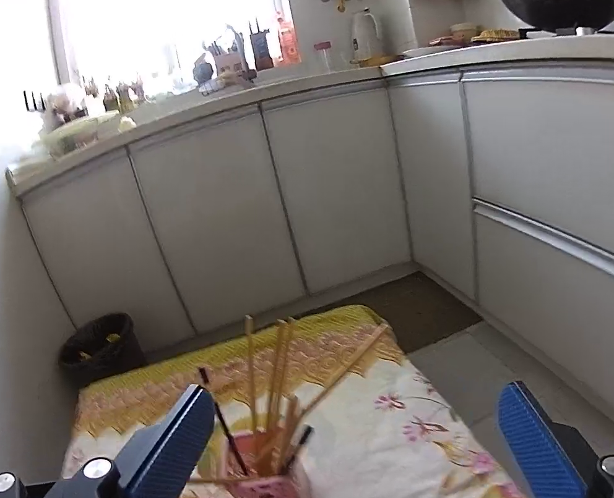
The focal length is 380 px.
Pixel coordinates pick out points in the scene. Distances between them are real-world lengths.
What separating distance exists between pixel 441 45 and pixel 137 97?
127.2cm

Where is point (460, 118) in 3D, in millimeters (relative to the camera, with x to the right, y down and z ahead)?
(359, -325, 834)

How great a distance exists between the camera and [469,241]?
3.163 ft

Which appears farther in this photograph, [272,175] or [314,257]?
[314,257]

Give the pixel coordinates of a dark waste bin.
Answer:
(101, 347)

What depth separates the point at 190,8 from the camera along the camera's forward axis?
145.5cm

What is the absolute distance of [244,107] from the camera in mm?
1049

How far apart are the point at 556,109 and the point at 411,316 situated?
81.8 centimetres

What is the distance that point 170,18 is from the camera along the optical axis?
4.754ft

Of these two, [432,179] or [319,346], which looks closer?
[319,346]

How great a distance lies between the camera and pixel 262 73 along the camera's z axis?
149.3 cm

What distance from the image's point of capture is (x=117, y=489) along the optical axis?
0.215ft

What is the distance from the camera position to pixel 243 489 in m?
0.32

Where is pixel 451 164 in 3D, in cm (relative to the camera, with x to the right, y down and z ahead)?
(37.2, -23.1, 93.7)

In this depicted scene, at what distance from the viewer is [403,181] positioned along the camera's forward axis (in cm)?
124.3

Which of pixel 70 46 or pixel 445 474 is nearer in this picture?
pixel 445 474

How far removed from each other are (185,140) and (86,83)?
2.742 feet

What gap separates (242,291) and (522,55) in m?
1.03
